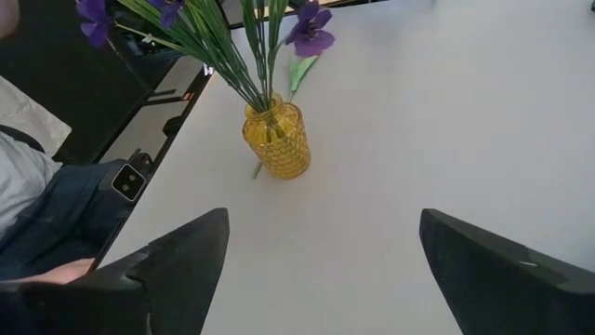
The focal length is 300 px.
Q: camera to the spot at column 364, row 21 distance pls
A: It's roughly 0.582 metres from the lens.
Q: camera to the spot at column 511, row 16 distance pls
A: Roughly 0.471 metres.
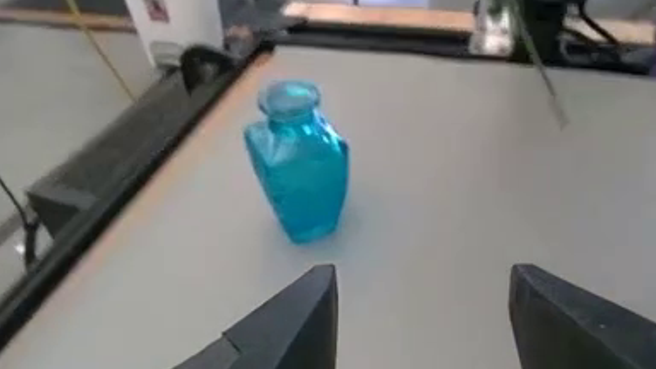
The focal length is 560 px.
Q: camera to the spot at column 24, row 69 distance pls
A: It's roughly 2.817 metres from the lens.
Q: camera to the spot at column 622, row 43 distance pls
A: Roughly 0.663 metres.
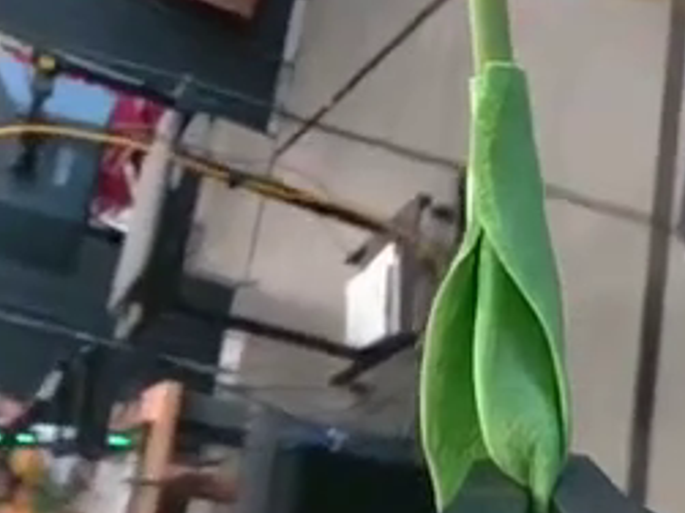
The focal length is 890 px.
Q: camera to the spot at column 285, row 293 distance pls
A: It's roughly 4.135 metres from the lens.
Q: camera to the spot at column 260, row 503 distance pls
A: Roughly 2.500 metres.
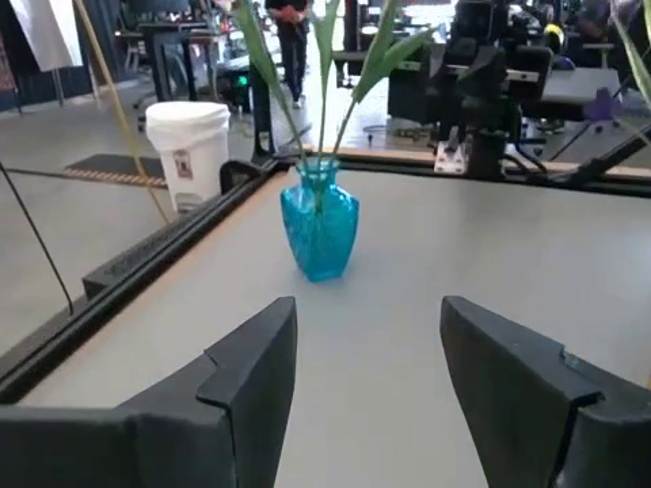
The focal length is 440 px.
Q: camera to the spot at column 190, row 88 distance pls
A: It's roughly 4.510 metres from the lens.
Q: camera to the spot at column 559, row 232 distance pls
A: Roughly 0.584 metres.
